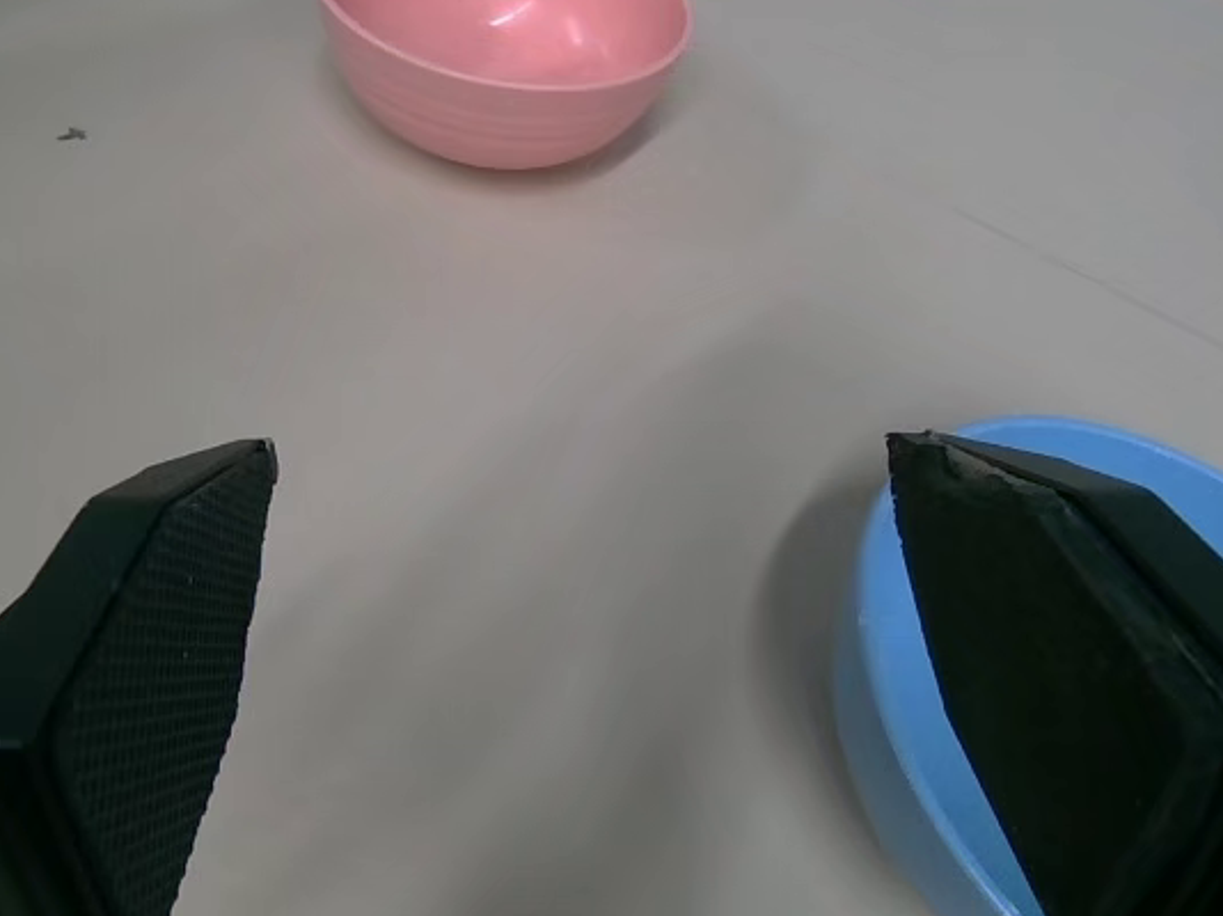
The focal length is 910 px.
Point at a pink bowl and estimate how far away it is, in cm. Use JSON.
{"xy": [500, 26], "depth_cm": 36.0}
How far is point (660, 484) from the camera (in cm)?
25.7
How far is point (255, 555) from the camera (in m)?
0.097
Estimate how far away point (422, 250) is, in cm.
30.1
